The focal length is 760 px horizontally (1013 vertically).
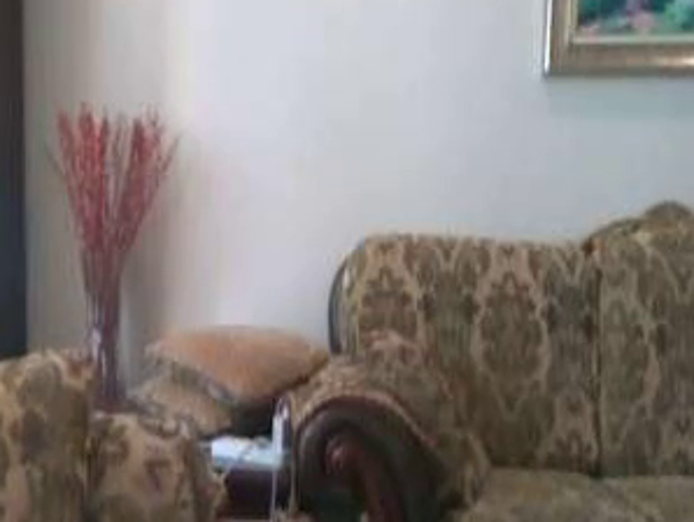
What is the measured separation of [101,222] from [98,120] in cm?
36.4

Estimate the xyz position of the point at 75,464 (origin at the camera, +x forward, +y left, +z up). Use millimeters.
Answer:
(1159, 440, -245)

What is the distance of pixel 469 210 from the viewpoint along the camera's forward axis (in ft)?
8.815

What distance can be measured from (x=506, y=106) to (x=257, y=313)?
98.3cm

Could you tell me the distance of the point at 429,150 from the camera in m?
2.687

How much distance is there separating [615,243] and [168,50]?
153.7 cm

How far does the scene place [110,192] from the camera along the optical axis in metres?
2.535

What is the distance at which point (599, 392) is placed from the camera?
7.728 feet

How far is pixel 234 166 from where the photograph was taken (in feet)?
8.743

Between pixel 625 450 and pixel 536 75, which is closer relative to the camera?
pixel 625 450

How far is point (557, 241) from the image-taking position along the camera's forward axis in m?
2.697

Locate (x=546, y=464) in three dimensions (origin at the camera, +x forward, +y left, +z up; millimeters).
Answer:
(2291, -567, -449)

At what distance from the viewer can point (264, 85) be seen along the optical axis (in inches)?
105.27

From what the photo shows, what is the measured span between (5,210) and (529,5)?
1.831 meters

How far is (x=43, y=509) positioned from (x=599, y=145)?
7.013 ft

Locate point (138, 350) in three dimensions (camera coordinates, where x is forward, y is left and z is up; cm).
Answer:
(264.0, 75.4, -23.7)

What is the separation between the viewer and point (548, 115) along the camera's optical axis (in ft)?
8.870

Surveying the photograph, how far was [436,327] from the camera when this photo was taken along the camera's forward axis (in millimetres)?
2340

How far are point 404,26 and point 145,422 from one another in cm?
168.6

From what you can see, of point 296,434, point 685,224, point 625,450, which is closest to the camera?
point 296,434

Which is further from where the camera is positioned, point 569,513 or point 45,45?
point 45,45

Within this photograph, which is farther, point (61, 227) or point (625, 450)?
point (61, 227)

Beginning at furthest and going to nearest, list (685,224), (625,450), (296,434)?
(685,224), (625,450), (296,434)
